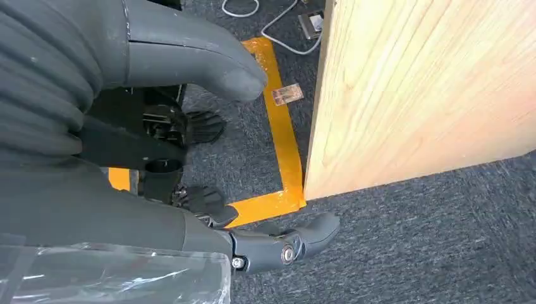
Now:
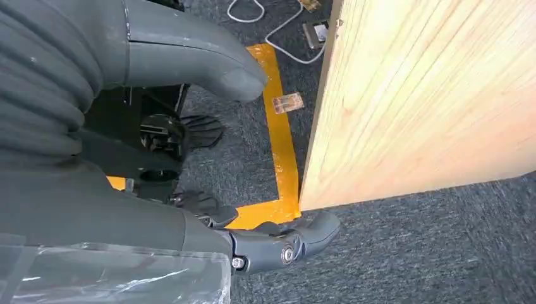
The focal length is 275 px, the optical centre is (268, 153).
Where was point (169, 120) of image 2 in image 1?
[170, 108]
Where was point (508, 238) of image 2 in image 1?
[515, 217]
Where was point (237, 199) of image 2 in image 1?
[241, 191]
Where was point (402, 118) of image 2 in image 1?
[403, 93]
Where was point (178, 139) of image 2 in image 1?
[181, 127]
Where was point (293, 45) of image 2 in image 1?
[290, 36]
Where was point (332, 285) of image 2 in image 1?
[341, 272]
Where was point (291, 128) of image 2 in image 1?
[292, 119]
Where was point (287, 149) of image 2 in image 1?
[289, 140]
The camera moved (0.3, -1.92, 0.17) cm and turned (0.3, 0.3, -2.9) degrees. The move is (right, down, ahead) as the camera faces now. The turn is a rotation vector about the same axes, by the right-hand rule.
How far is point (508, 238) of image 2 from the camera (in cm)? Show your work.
Same point in image 1: (515, 217)
Lens distortion: small
Corrected for the turn = (515, 217) rotated by (-0.3, -0.3, 2.9) degrees = (509, 231)
Disparity in y = 231 - 238 = -7 px, too small to triangulate
Depth ≈ 69.6 cm
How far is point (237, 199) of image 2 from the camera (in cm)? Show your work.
Same point in image 1: (241, 191)
Lens distortion: small
Corrected for the turn = (241, 191) rotated by (-0.3, -0.3, 2.9) degrees = (238, 191)
Disparity in y = 191 - 199 = -8 px, too small to triangulate
Depth ≈ 78.1 cm
